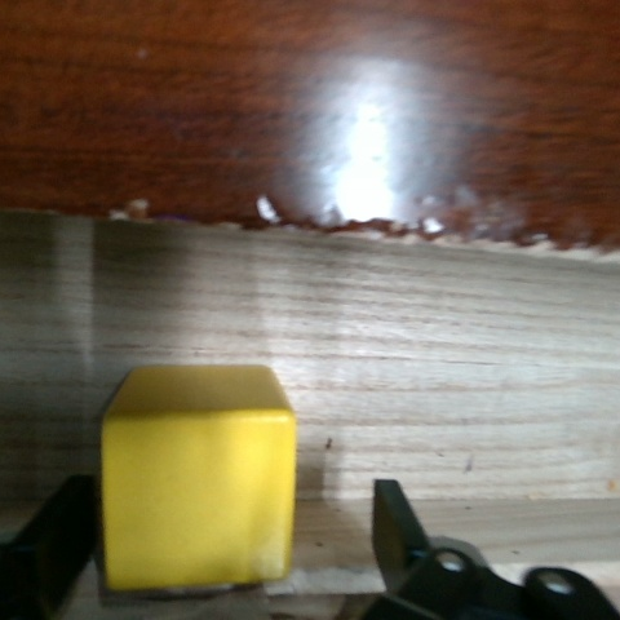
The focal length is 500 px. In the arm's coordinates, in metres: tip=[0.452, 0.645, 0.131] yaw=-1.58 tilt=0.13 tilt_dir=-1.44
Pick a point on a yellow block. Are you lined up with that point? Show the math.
Yellow block: at (198, 477)
Going straight down, the gripper lands at: (238, 493)
Offset right in the picture ≈ -0.012 m
Offset up in the picture ≈ 0.022 m
Picture right, in the arm's axes = (cos(yaw), sin(yaw)) = (cos(-1.58), sin(-1.58)) = (-0.009, -1.000)
Picture up, in the arm's axes = (-sin(yaw), cos(yaw)) = (1.000, -0.009)
Move = offset right × picture right + offset up × picture up = -0.012 × (-0.009, -1.000) + 0.022 × (1.000, -0.009) = (0.022, 0.012) m
New position = tip + move = (0.452, 0.645) + (0.022, 0.012) = (0.474, 0.657) m
Distance to move = √(0.022² + 0.012²) = 0.025 m
Lined up (within 0.02 m)? 0.025 ≥ 0.02, so no
